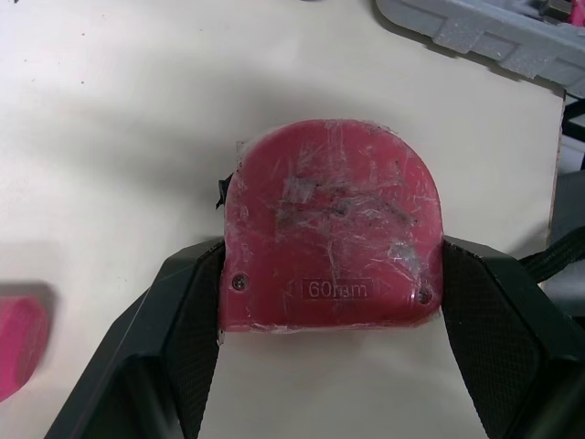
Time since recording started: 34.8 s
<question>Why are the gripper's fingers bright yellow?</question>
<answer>They aren't yellow; they're black.</answer>
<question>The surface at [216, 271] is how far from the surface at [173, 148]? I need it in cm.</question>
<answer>Straight line: 4.2 cm.</answer>
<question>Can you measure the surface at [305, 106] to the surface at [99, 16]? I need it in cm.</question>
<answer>Around 7.5 cm.</answer>
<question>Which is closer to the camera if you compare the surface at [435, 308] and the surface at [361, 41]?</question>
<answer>the surface at [435, 308]</answer>
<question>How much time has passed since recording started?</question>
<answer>34.8 s</answer>
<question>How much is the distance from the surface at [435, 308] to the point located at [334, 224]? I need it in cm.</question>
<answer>About 3.2 cm apart.</answer>
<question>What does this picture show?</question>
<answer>A scuffed red object with one rounded side is held between two black gripper fingers above a pale tabletop.</answer>
